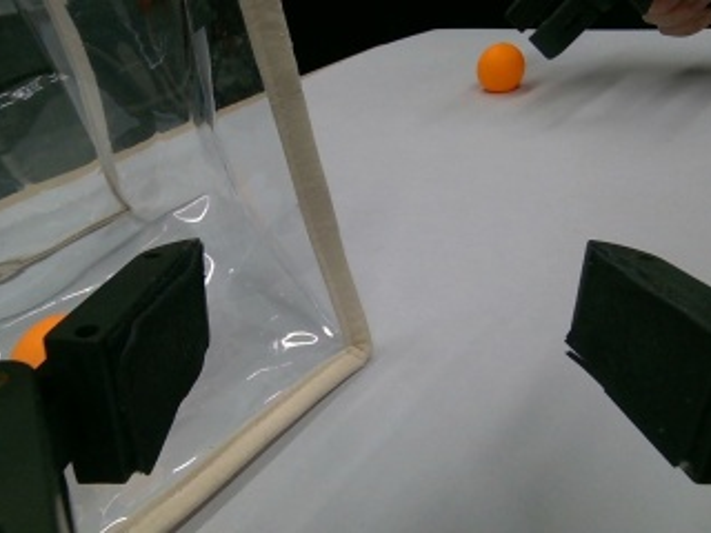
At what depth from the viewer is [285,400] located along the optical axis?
0.17 metres

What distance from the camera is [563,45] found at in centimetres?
34.1

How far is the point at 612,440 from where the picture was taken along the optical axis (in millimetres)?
151

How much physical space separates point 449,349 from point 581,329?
97mm

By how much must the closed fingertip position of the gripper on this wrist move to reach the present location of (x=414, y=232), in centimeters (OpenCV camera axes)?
(2.2, -2.1, 15.7)

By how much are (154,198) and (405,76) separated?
318 mm

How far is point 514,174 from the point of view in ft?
1.01

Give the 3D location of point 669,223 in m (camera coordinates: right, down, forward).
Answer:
(0.161, -0.022, 0.244)

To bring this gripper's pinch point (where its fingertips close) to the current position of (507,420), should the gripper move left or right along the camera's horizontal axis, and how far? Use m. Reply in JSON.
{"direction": "right", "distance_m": 0.041}

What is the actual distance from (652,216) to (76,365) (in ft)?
0.89

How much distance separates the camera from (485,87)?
0.44m

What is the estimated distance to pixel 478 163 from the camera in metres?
0.33

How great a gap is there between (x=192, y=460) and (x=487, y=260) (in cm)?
15.8

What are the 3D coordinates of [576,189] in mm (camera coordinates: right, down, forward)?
(130, -45, 283)

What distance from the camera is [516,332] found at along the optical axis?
0.20 m

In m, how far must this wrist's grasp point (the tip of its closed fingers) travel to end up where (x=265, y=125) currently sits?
0.08

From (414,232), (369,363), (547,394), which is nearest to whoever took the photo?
(547,394)

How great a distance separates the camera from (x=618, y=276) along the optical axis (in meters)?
0.09

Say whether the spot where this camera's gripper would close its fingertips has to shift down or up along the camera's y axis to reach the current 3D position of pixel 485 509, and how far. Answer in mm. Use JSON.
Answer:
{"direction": "down", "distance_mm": 69}

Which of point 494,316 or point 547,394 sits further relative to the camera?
point 494,316

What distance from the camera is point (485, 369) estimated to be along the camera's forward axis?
0.18 metres

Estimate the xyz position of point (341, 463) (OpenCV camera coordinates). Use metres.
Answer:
(-0.005, 0.065, 0.158)

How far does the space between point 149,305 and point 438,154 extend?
30.1cm

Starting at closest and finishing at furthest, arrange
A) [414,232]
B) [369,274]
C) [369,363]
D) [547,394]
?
[547,394] → [369,363] → [369,274] → [414,232]

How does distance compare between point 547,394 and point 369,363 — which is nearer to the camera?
point 547,394

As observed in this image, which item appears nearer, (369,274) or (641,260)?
(641,260)

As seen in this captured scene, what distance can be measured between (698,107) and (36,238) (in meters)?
0.49
